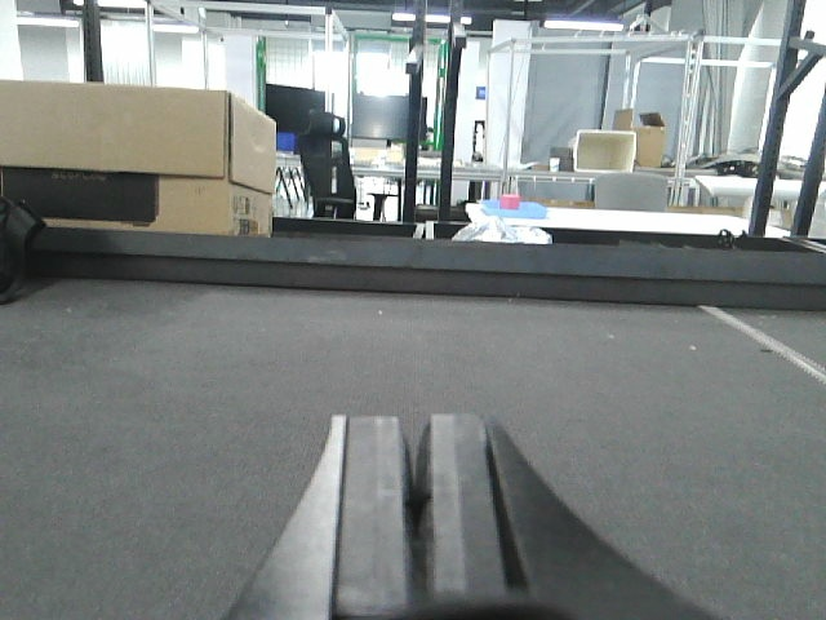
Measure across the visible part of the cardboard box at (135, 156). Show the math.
Actual size ≈ 19.6 cm
Edges: (132, 221), (140, 87)
Apparent size = √((140 − 132)² + (221 − 87)²) = 134 px
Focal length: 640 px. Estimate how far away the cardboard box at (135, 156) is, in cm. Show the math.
Depth = focal length × actual size ÷ apparent size = 640 × 19.6 ÷ 134 = 93.6 cm
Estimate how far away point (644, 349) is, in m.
0.736
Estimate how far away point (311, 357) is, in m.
0.674
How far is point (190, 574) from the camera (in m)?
0.341
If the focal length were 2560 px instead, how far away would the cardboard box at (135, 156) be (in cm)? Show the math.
Depth = focal length × actual size ÷ apparent size = 2560 × 19.6 ÷ 134 = 374.4 cm
